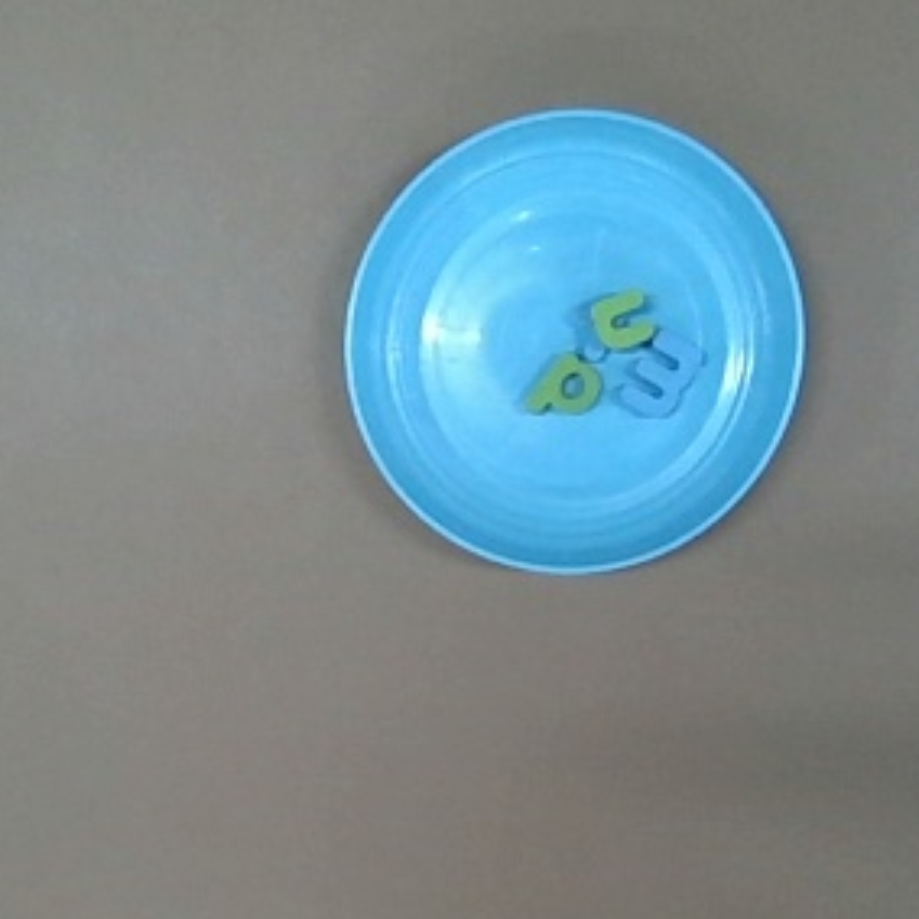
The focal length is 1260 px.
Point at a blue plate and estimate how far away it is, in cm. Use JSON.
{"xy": [443, 469], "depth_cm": 57.9}
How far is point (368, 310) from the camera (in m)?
0.560
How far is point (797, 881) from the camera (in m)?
0.610
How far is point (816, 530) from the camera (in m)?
0.580
